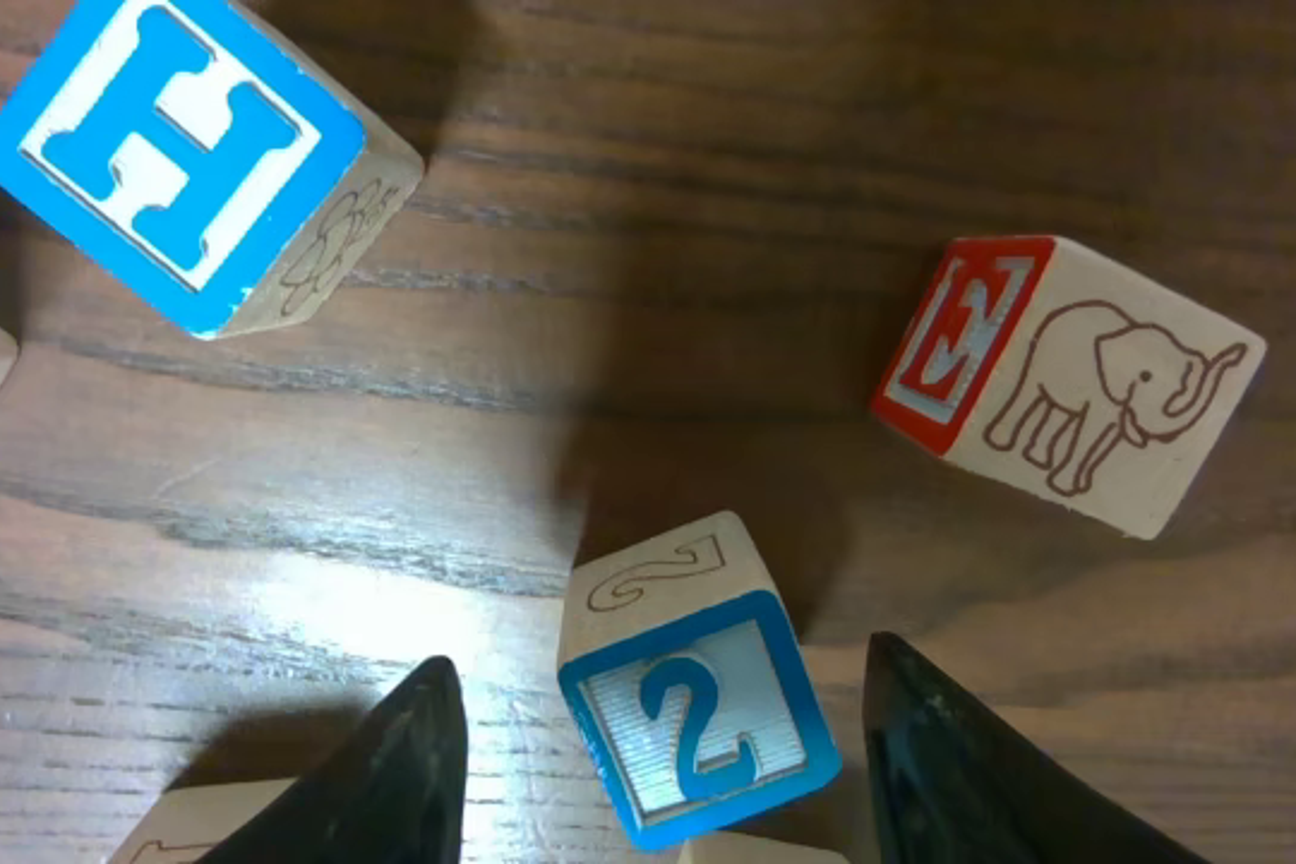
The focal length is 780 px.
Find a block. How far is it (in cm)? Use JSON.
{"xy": [1069, 375], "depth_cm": 9.2}
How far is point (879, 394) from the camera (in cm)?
11.8
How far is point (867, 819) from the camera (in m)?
0.140
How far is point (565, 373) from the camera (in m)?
0.120
